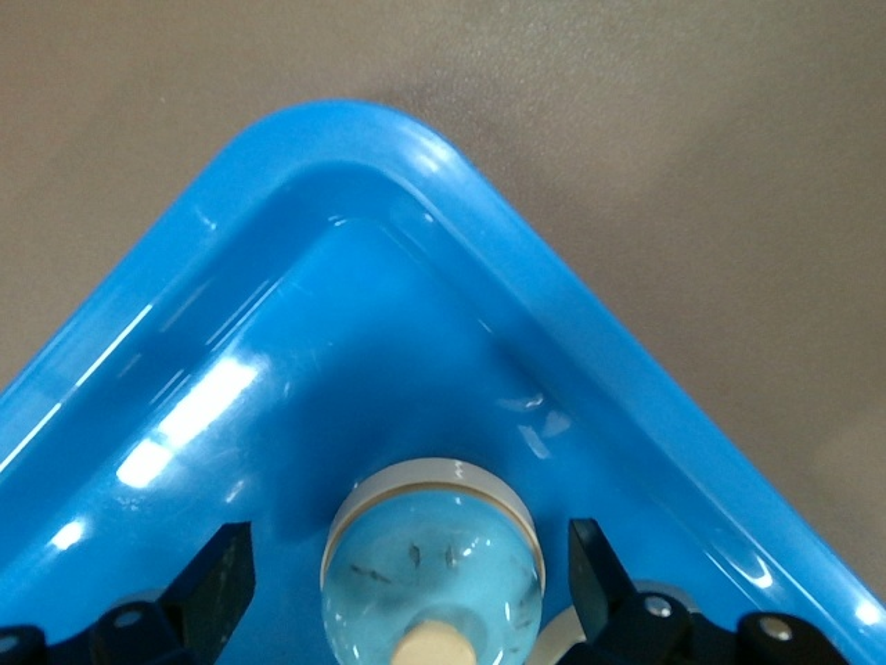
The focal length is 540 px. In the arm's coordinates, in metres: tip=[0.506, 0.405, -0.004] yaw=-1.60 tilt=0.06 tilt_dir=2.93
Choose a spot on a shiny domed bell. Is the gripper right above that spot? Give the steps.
Shiny domed bell: at (432, 565)
Spot straight below the gripper: (410, 529)
Gap right in the image: about 0.008 m
Gap up in the image: about 0.011 m (measured parallel to the ground, though from here the point appears below the landing spot)
Image right, in the arm's axes = (cos(yaw), sin(yaw)) = (cos(-1.60), sin(-1.60)) = (-0.029, -1.000)
Image up, in the arm's axes = (-sin(yaw), cos(yaw)) = (1.000, -0.029)
Move = gap right * image right + gap up * image up = 0.008 * (-0.029, -1.000) + 0.011 * (1.000, -0.029) = (0.011, -0.008) m
Goal = tip + move = (0.506, 0.405) + (0.011, -0.008) = (0.517, 0.397) m
Distance to move = sqrt(0.011^2 + (-0.008)^2) = 0.014 m
Lined up (within 0.02 m)? 0.014 < 0.02, so yes
